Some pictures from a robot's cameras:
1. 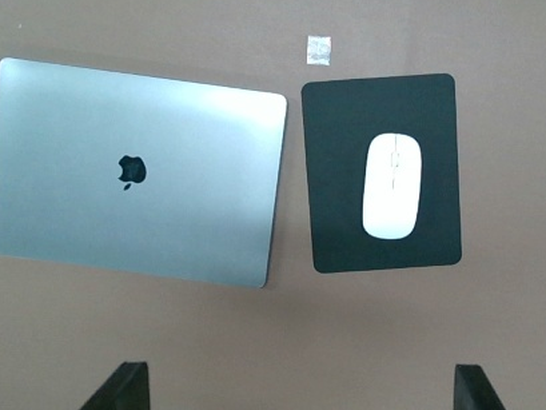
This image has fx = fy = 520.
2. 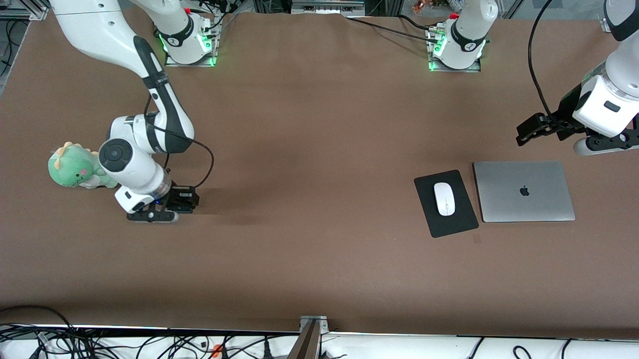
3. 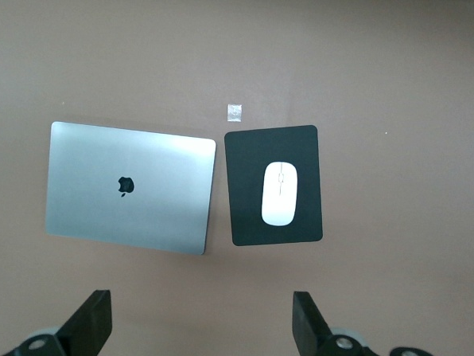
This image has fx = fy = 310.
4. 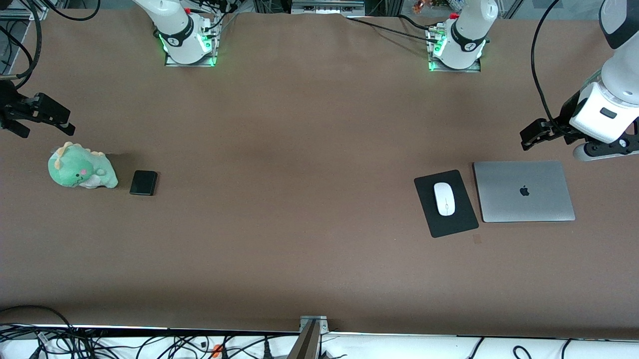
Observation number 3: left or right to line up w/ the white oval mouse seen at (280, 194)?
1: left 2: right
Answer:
2
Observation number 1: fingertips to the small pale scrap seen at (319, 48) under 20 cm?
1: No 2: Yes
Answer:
1
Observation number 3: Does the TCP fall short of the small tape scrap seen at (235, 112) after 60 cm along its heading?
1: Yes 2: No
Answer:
2
